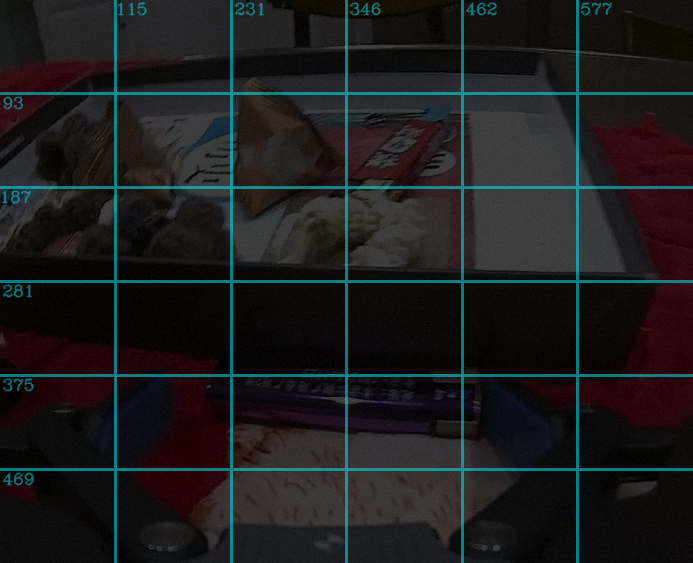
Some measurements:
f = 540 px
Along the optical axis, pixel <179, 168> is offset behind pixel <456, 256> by 8.4 centimeters.
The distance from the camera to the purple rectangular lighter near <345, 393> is 15.4 centimeters.
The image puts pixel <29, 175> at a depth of 30.7 centimeters.
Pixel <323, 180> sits 26.6 centimeters from the camera.
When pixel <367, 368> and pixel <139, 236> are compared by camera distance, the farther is pixel <139, 236>.
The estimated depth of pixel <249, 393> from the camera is 15.7 centimeters.
